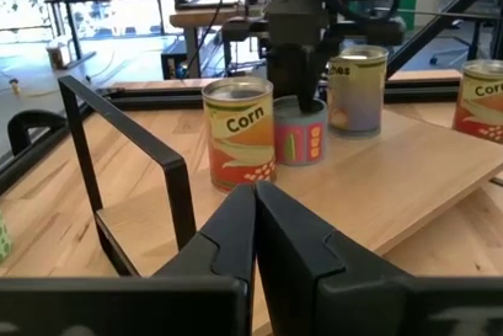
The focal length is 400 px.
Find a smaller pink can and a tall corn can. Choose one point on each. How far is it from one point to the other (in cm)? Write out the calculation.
Smaller pink can: pixel (301, 127), depth ≈ 41.5 cm
Tall corn can: pixel (239, 96), depth ≈ 36.3 cm
Gap in the image plane ≈ 7.4 cm
Depth gap = 41.5 − 36.3 = 5.2 cm
Total distance = √(gap in the image plane² + depth gap²) = √(7.4² + 5.2²) = 9.0 cm
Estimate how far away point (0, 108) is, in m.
3.32
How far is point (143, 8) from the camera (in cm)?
401.7
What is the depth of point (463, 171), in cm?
39.3
